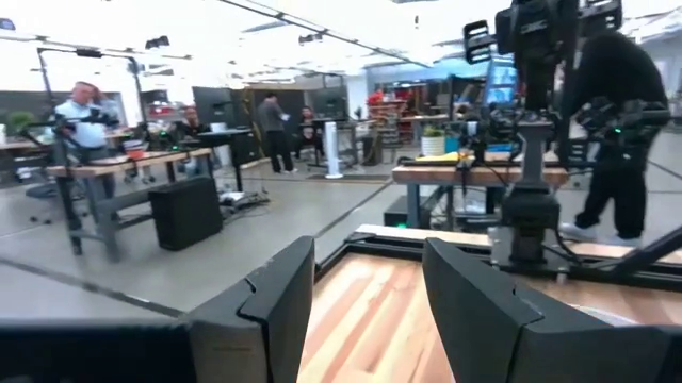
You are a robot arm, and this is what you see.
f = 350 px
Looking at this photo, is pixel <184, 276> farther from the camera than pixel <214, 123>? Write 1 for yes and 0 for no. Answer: 0
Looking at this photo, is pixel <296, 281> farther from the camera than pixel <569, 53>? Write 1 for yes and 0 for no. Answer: 0
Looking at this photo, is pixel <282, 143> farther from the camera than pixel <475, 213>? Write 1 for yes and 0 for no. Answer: 1
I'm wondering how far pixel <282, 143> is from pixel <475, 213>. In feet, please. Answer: 12.3 feet
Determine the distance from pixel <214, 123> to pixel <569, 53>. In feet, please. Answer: 15.7 feet
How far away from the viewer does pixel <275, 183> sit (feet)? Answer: 17.5 feet
